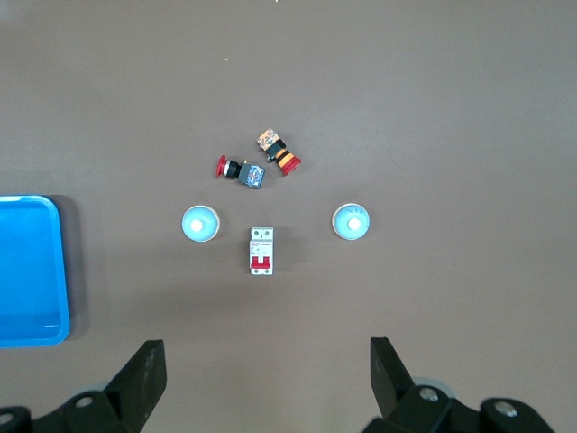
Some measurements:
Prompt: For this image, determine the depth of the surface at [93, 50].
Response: 58.2 centimeters from the camera.

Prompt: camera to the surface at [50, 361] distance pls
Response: The depth is 63.6 centimeters.

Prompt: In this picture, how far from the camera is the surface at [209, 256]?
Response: It's roughly 62.0 centimeters from the lens.

